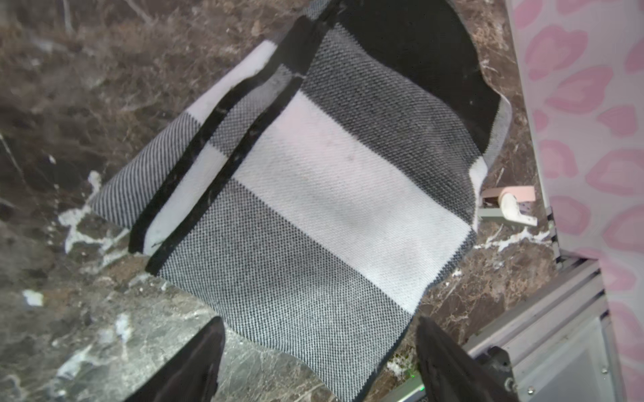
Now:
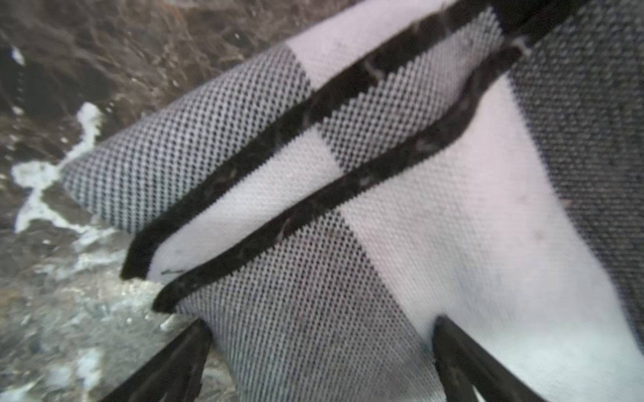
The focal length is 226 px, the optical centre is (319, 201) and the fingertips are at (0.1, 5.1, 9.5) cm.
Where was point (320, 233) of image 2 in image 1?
[229, 192]
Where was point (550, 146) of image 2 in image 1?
[338, 114]
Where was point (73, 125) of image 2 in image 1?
[87, 185]
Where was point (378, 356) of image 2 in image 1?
[283, 251]
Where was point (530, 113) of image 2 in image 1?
[320, 102]
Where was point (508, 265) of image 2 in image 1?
[331, 176]
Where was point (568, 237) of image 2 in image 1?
[368, 154]
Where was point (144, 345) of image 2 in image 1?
[154, 303]
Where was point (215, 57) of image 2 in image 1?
[155, 128]
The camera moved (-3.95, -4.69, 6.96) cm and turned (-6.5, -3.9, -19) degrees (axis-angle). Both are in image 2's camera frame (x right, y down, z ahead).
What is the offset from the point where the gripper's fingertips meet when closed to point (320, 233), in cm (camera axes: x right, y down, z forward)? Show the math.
Same point in image 1: (229, 192)
Lens distortion: small
Corrected for the turn = (229, 192) rotated by (6.5, 3.9, 19) degrees = (257, 141)
Disparity in y = 141 - 233 = -92 px
Pixels from centre = 141 - 201 = -60 px
Depth = (focal length * move down - pixels from centre * move ahead) / disparity = (226 * (-4.69) - (-60) * 6.96) / (-92) = (-1059.94 - (-417.6)) / (-92) = -642.34 / (-92) = 7.0 cm
Right of the camera = (x - centre x) * depth / focal length = (320 - 319) * 7.0 / 226 = 0.0 cm
Down from the camera = (y - centre y) * depth / focal length = (233 - 201) * 7.0 / 226 = 1.0 cm
Offset = (right, down, depth) - fingertips = (0.0, 1.0, 7.0) - (0.1, 5.1, 9.5) = (-0.1, -4.1, -2.5) cm
Would the fingertips close on that exact spot? no
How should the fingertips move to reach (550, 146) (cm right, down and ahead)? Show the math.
Same point in image 1: (338, 114)
Lens distortion: small
Corrected for the turn = (338, 114) rotated by (6.5, 3.9, 19) degrees = (388, 97)
Disparity in x = 388 - 550 = -162 px
Pixels from centre = 388 - 319 = 69 px
Depth = (focal length * move right - pixels from centre * move ahead) / disparity = (226 * (-3.95) - 69 * 6.96) / (-162) = (-892.7 - 480.24) / (-162) = -1372.94 / (-162) = 8.5 cm
Right of the camera ~ 8.7 cm
Down from the camera ~ -1.9 cm
Offset = (right, down, depth) - fingertips = (8.7, -1.9, 8.5) - (0.1, 5.1, 9.5) = (8.6, -7.0, -1.0) cm
Would the fingertips close on that exact spot? no
